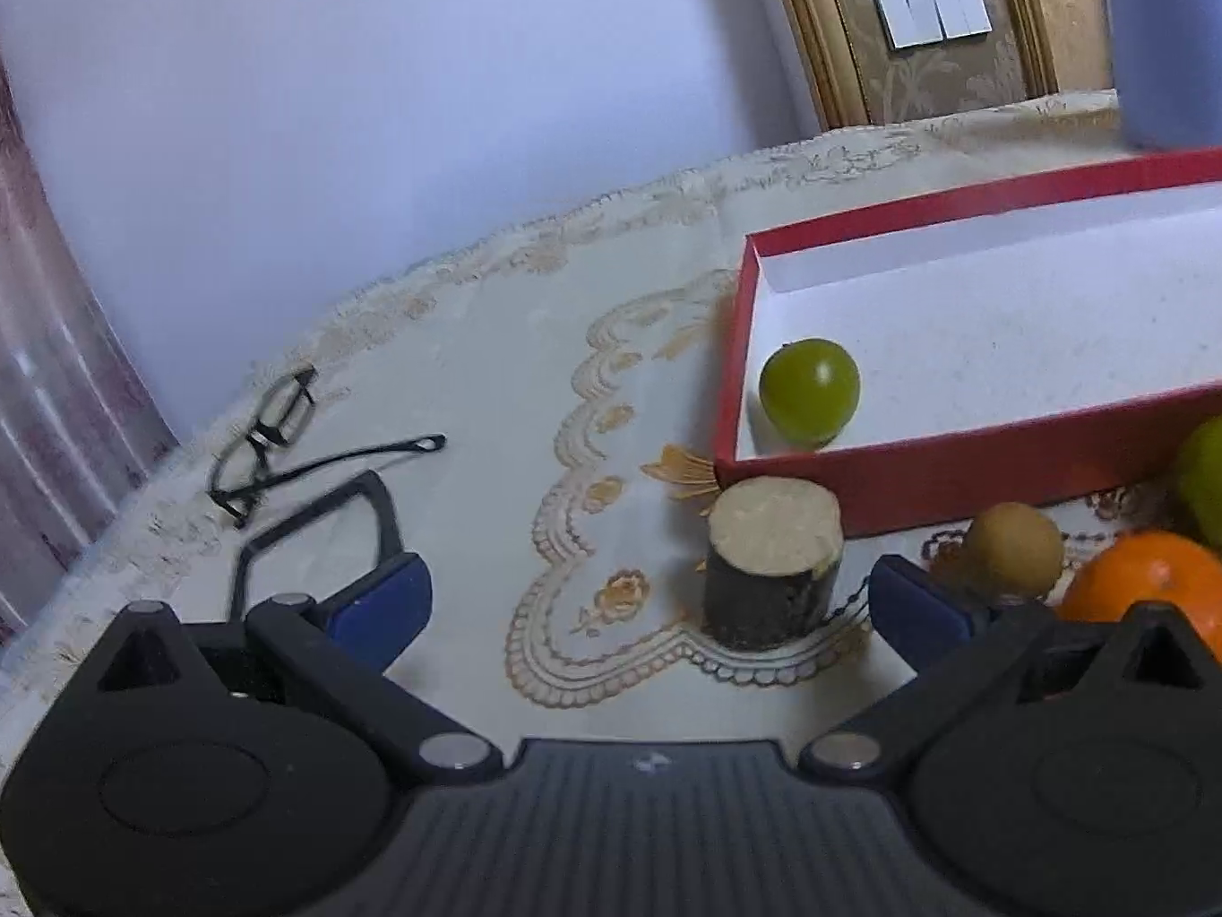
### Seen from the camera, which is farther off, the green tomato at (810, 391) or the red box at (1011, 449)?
The green tomato, it's more distant.

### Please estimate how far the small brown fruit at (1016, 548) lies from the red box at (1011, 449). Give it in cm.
That's roughly 2.9 cm.

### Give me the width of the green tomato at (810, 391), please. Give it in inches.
About 1.4 in across.

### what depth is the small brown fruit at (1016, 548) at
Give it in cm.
Somewhere near 13.8 cm.

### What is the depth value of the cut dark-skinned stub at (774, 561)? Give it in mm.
It's about 152 mm away.

